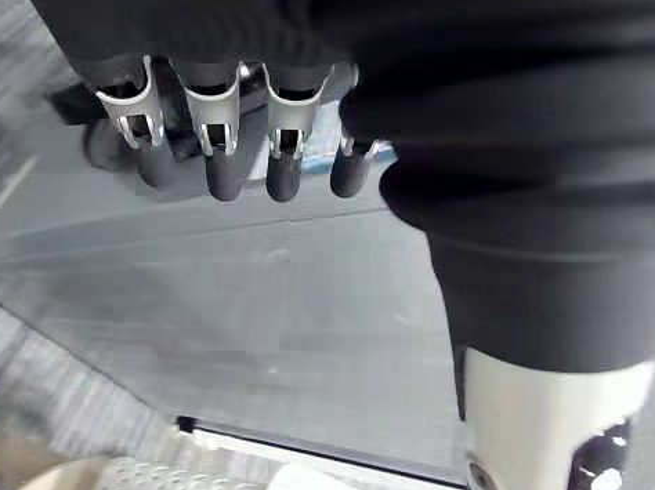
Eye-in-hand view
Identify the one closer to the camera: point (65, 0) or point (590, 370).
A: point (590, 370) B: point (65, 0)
B
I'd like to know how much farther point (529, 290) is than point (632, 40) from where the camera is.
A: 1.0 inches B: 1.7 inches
B
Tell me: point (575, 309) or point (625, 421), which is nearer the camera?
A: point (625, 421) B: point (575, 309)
B
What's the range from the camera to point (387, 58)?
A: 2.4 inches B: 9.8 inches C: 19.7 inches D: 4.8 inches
A
